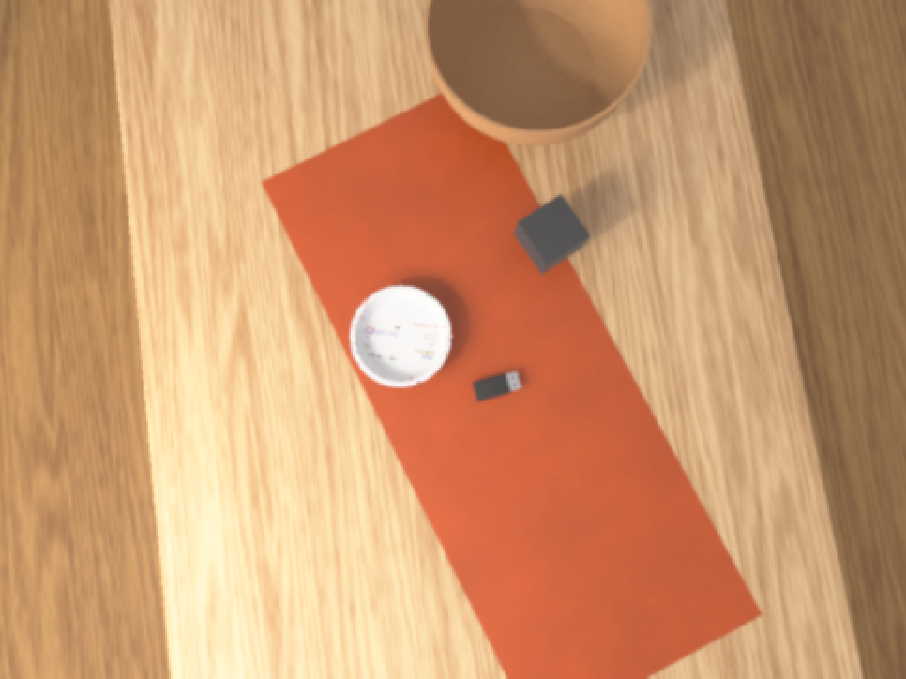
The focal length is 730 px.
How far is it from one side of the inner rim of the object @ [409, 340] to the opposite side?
7.6 cm
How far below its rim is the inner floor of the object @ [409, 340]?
1.2 cm
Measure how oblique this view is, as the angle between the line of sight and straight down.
6°
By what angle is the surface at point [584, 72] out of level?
1°
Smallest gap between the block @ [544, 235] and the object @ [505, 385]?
8.6 cm
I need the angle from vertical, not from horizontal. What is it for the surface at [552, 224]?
90°
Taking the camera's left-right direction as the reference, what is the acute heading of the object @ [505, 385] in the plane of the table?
15°
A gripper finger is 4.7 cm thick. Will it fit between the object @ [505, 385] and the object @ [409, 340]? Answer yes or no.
No
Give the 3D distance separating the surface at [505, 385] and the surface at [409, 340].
8.8 cm
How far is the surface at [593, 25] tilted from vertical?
38°
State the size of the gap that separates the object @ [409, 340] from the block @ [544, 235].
8.7 cm
